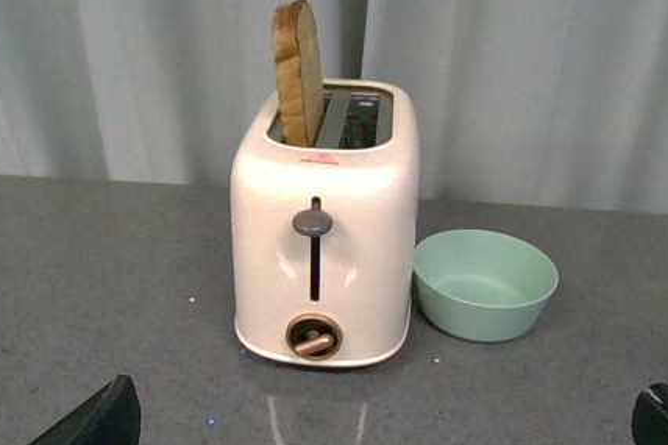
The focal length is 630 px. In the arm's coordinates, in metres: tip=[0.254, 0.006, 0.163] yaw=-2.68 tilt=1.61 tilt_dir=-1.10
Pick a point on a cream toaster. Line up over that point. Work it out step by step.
Cream toaster: at (323, 239)
Going straight down, the gripper lands: below the image
Gap right in the image ≈ -0.007 m
Gap up in the image ≈ 0.276 m
Image right, in the arm's axes = (cos(yaw), sin(yaw)) = (cos(-2.68), sin(-2.68)) = (-0.895, -0.445)
Image up, in the arm's axes = (-sin(yaw), cos(yaw)) = (0.445, -0.895)
Move = gap right × image right + gap up × image up = -0.007 × (-0.895, -0.445) + 0.276 × (0.445, -0.895) = (0.129, -0.244) m
New position = tip + move = (0.254, 0.006) + (0.129, -0.244) = (0.383, -0.238) m
Distance to move = √(0.129² + (-0.244)²) = 0.276 m
Lined up to begin with (within 0.02 m)? 0.276 ≥ 0.02, so no
